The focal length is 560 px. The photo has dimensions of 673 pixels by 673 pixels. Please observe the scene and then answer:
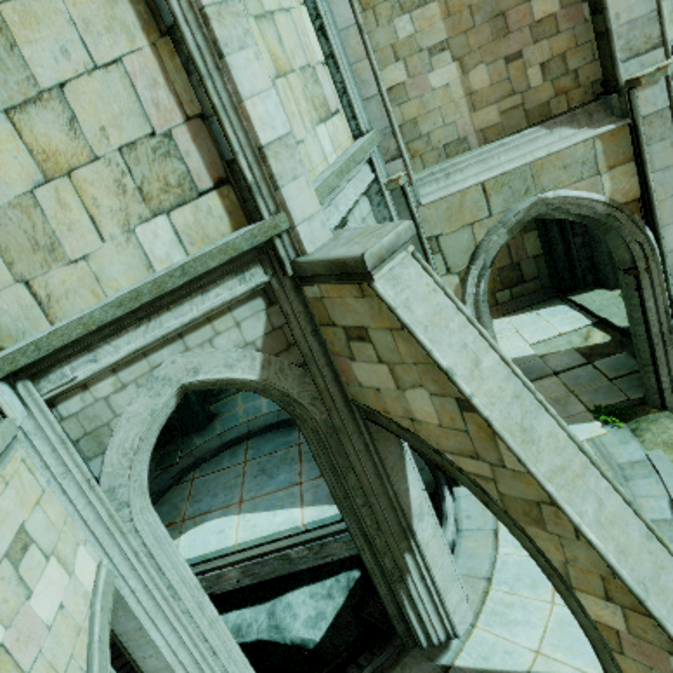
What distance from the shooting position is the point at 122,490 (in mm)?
6334

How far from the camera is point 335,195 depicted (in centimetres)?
760

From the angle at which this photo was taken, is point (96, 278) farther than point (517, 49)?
No

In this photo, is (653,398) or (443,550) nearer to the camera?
(443,550)

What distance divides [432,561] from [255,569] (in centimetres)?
530

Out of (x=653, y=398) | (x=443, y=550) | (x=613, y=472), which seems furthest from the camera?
(x=653, y=398)

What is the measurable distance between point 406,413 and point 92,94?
4869 millimetres

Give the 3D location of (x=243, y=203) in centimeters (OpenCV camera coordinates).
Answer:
(-108, -152, 617)

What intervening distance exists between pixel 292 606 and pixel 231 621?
1597 mm

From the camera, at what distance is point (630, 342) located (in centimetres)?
1422

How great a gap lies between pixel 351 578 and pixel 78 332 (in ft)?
31.1

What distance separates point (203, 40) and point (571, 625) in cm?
919

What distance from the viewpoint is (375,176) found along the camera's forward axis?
9.30 metres

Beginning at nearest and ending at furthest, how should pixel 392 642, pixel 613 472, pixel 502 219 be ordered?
1. pixel 392 642
2. pixel 502 219
3. pixel 613 472

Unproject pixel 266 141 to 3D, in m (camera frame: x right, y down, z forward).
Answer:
(-0.77, -2.09, 5.78)

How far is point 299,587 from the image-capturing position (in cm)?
1296

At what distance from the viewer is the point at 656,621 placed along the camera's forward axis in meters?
5.98

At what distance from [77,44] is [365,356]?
4.48 meters

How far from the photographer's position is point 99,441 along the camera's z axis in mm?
6100

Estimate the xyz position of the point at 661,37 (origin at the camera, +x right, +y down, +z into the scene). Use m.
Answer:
(4.84, -4.56, 9.05)

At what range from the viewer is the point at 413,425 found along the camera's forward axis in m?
6.74

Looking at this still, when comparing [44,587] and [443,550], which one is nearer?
[44,587]

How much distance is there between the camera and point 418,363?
19.9 feet
